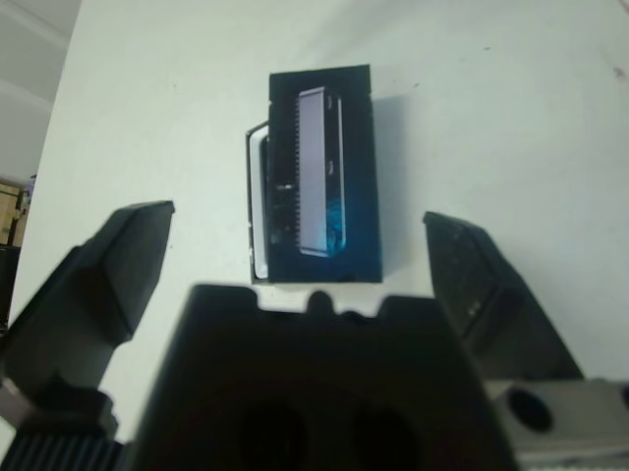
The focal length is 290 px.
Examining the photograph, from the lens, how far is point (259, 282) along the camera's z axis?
0.167 m

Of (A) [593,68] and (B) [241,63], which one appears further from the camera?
(B) [241,63]

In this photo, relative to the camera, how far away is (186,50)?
31.0 centimetres

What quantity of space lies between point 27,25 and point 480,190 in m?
3.092

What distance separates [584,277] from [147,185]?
32.8cm

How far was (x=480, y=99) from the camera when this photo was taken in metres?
0.140

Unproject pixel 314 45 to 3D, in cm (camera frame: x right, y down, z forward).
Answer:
(1.3, -13.7, 20.7)

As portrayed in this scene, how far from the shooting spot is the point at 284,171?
148 mm

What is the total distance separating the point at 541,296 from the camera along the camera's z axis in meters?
0.113

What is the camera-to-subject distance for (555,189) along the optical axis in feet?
0.383

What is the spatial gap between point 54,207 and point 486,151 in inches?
21.60

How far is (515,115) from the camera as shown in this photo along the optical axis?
0.130 metres

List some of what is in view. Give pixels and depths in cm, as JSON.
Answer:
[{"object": "lid", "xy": [324, 186], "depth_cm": 14.0}]

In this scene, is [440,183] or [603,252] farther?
[440,183]

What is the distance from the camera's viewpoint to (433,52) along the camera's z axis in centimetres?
15.7

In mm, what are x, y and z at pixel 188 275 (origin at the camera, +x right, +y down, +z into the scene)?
(-87, 31, 233)

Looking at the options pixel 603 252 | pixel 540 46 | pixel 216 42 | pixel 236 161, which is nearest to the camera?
pixel 603 252

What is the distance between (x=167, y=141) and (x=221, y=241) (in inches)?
5.68
